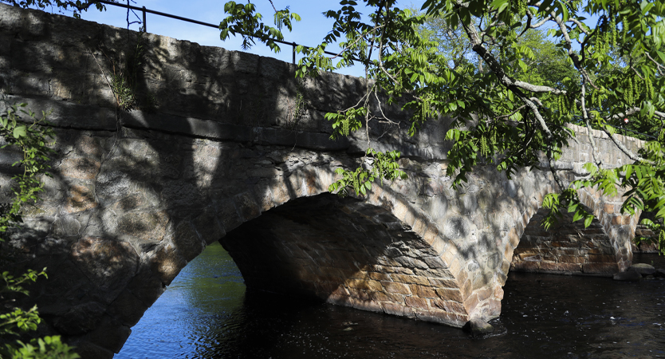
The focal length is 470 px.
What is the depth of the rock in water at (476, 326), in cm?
541.8
